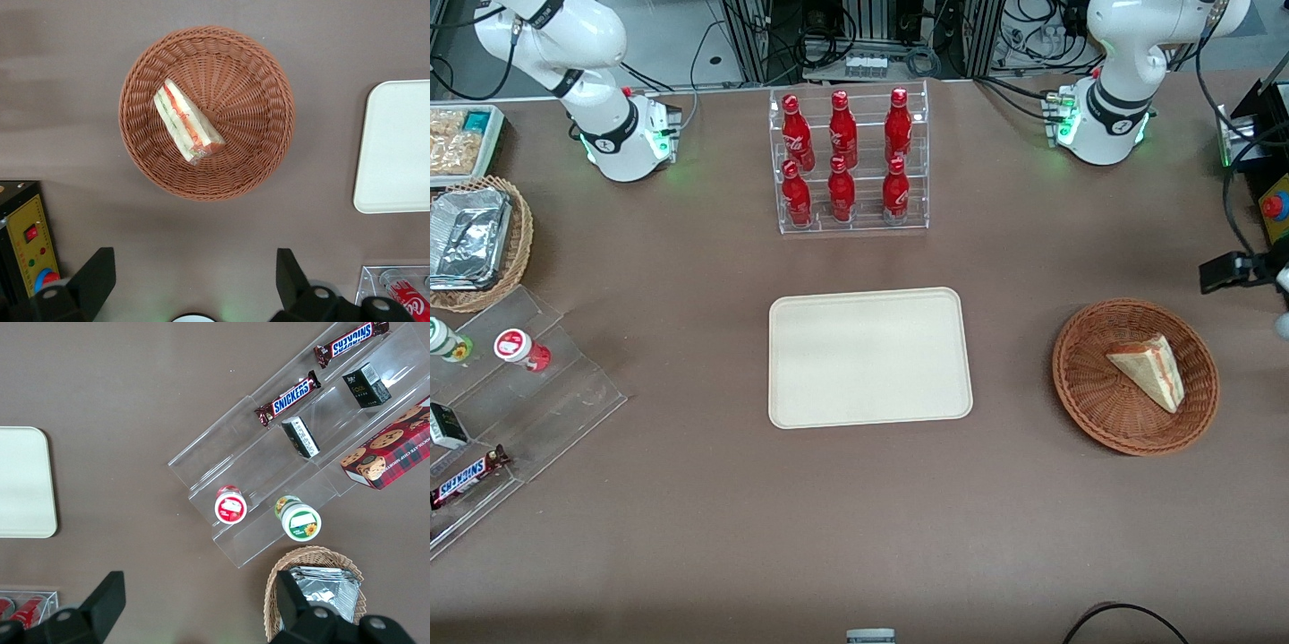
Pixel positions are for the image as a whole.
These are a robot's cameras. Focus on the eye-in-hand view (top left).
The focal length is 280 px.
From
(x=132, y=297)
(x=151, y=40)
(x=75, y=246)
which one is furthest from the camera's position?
(x=132, y=297)

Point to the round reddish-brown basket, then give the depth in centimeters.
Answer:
(258,153), 51.2 centimeters

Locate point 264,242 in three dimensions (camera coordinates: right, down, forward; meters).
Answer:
(0.111, 0.180, 0.604)

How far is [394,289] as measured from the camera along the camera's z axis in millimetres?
574

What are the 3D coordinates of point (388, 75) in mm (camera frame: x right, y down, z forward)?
(307, -152, 481)

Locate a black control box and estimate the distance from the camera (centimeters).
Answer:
(25, 238), 51.4 centimeters

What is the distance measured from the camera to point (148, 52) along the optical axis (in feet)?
1.388

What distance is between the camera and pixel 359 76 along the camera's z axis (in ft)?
1.584

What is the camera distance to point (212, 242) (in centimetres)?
60.7

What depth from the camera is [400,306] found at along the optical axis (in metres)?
0.094

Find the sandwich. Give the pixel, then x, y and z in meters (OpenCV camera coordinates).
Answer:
(186, 121), at (-0.042, -0.059, 0.418)

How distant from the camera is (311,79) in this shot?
486 millimetres

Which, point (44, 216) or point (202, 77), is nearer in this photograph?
point (202, 77)

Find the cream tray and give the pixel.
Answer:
[407, 147]

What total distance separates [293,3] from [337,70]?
0.443 ft

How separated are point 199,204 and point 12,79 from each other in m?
0.413

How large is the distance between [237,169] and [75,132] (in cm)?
31.8

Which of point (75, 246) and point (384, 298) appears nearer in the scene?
point (384, 298)

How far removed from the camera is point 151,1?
450 millimetres

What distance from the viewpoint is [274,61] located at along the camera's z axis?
1.387 ft

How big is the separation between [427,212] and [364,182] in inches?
6.42
